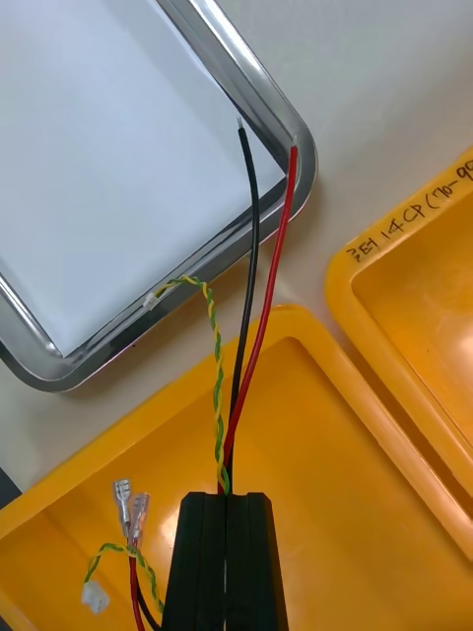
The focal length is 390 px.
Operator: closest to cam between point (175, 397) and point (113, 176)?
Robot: point (175, 397)
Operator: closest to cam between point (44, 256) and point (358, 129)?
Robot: point (358, 129)
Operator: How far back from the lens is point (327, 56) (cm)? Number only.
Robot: 23.9
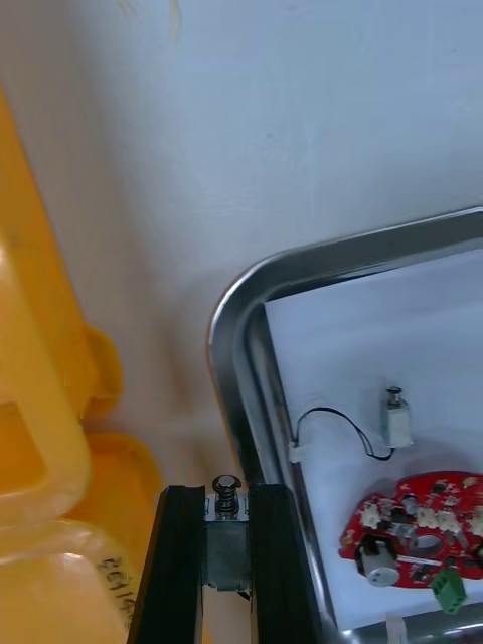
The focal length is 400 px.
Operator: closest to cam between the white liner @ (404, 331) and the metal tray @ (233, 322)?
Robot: metal tray
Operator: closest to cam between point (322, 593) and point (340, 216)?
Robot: point (340, 216)
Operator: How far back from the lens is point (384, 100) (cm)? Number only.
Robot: 15.7
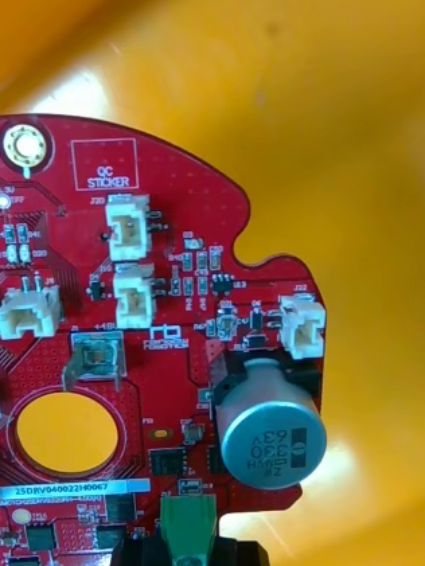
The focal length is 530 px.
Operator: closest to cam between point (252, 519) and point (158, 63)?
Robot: point (158, 63)
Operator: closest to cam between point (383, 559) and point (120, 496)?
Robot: point (120, 496)
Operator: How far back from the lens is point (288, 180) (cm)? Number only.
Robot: 18.0
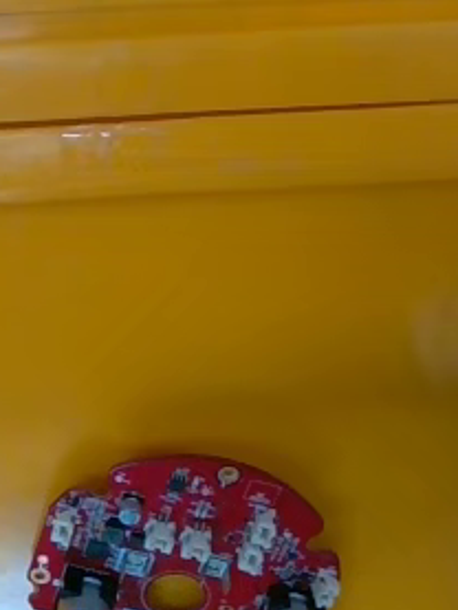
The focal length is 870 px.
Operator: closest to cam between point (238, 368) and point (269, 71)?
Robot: point (269, 71)
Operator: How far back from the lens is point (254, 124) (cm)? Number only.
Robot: 16.8
